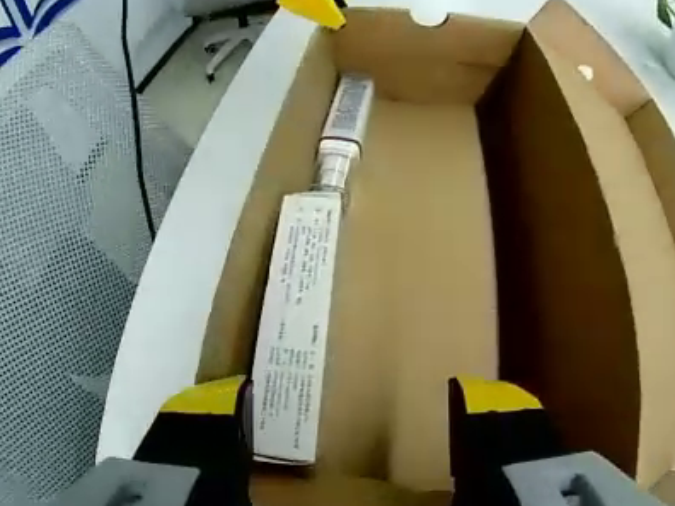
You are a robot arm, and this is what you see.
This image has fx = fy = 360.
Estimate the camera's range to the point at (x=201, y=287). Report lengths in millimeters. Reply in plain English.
That's 221 mm.
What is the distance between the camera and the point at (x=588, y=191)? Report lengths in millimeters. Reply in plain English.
It's roughly 137 mm from the lens.
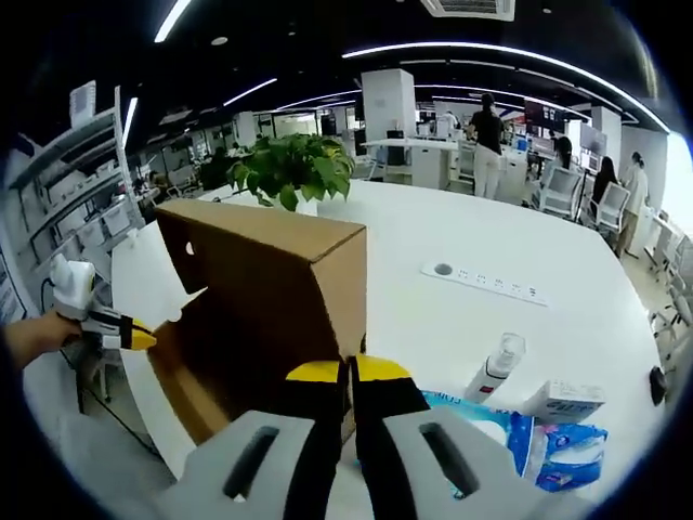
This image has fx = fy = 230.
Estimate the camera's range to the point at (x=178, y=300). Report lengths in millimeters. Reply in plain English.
That's 438 mm.
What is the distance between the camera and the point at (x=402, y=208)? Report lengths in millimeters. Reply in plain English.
It's roughly 760 mm from the lens.
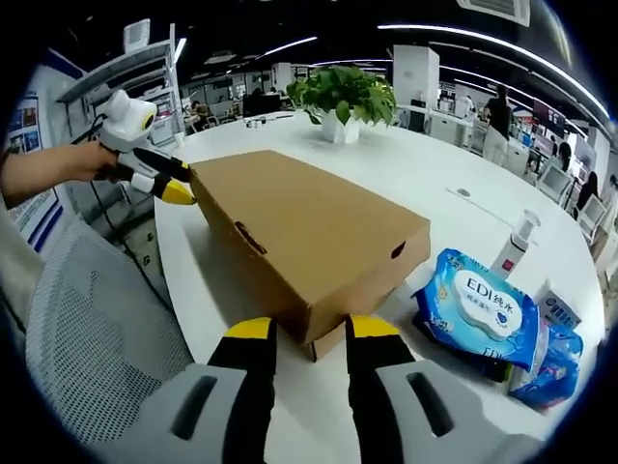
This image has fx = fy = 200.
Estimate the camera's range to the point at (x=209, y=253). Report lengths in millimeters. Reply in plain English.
That's 280 mm.
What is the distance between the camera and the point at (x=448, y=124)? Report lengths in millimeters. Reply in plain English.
It's roughly 2134 mm from the lens.
